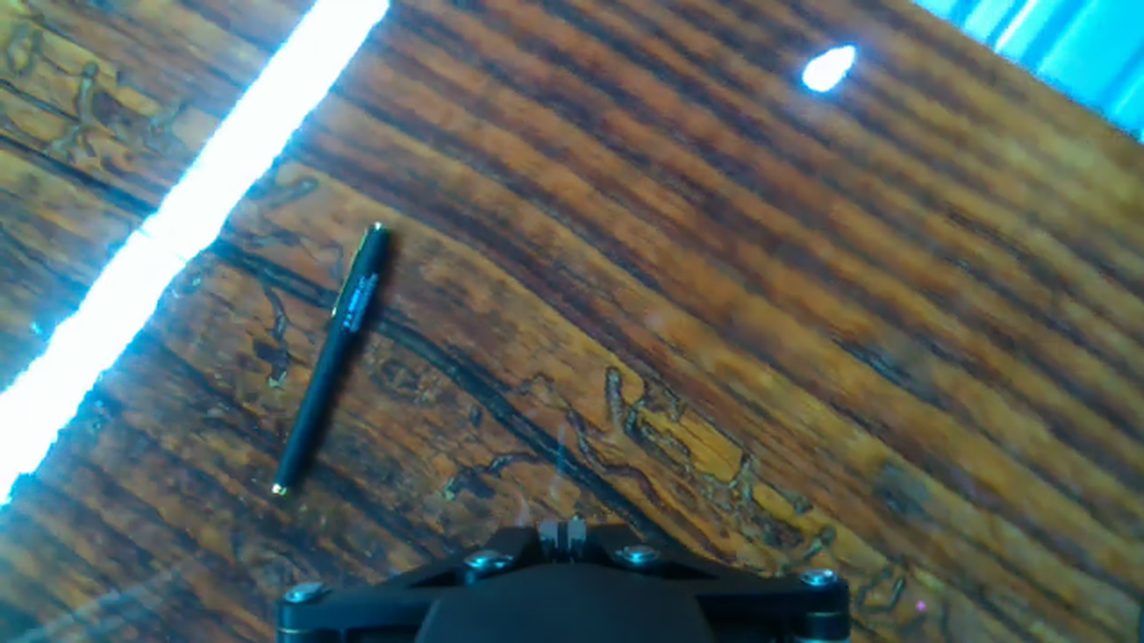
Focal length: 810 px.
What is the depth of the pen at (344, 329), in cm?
40.4
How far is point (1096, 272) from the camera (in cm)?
38.2
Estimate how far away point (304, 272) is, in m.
0.400
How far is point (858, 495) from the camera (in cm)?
39.2
